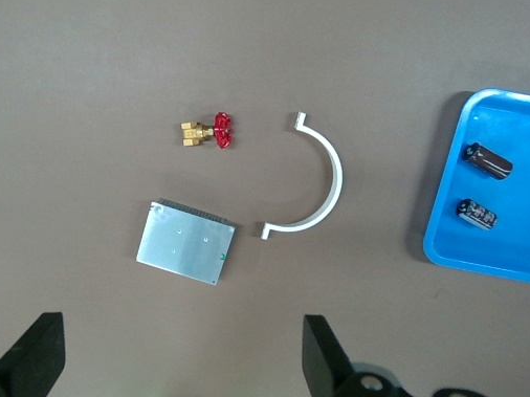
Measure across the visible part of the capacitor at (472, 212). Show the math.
Actual size ~ 5.6 cm
Edge pixels: (458, 204), (493, 224)
Size in the image = sqrt((493 - 458)**2 + (224 - 204)**2) = 40 px
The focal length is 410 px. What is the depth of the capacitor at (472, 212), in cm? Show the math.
Depth = focal length * actual size / size in the image = 410 * 5.6 / 40 = 57.4 cm
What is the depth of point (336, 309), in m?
0.661
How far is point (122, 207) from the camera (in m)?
0.652
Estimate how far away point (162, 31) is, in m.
0.599
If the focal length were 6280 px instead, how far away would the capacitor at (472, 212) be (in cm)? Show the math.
Depth = focal length * actual size / size in the image = 6280 * 5.6 / 40 = 879.2 cm
